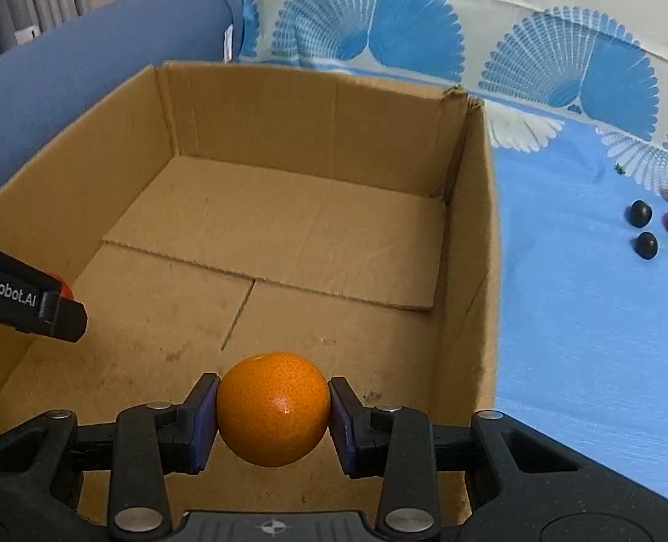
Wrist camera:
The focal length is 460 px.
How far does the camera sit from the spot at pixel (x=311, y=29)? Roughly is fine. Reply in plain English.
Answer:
In this image, the depth of the spot at pixel (x=311, y=29) is roughly 57 cm.
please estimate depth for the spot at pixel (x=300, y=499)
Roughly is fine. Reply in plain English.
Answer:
The range from the camera to the spot at pixel (x=300, y=499) is 22 cm.
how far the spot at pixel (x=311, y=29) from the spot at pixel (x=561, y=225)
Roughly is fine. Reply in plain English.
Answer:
Measured point to point, the spot at pixel (x=311, y=29) and the spot at pixel (x=561, y=225) are 41 cm apart.
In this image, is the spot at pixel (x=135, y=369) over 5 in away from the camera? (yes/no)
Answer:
yes
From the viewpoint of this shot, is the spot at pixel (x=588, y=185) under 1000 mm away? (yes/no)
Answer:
yes
